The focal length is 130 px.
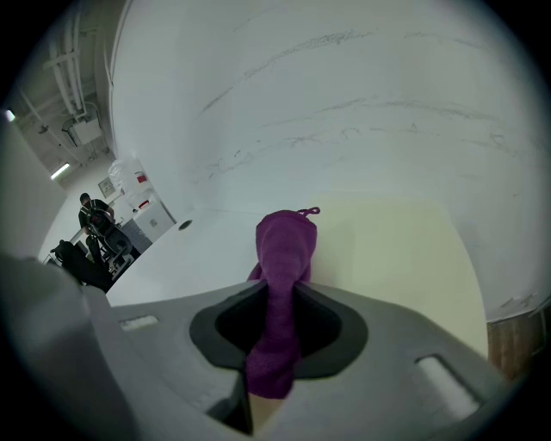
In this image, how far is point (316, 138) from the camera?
19.0cm

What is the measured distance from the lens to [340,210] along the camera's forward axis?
0.763ft

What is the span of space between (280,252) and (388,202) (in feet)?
0.718

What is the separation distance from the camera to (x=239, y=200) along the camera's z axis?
387mm

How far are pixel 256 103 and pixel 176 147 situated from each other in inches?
15.28

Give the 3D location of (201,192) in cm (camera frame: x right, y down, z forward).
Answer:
(-30.0, -10.5, 47.7)

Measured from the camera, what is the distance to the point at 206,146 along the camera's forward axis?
315 mm

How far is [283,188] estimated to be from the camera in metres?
0.285

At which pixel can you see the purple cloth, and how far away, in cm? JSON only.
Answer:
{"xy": [286, 245], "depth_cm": 11.2}

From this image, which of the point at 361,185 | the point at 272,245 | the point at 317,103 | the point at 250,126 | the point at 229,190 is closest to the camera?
the point at 272,245

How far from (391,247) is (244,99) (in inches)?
14.12

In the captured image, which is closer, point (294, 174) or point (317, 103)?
point (317, 103)

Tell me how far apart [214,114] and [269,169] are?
0.623ft

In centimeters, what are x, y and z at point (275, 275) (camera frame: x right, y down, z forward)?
(-0.1, 4.6, 10.1)

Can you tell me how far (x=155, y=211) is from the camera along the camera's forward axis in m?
0.936

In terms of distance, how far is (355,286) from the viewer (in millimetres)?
141

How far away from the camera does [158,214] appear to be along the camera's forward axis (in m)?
0.968
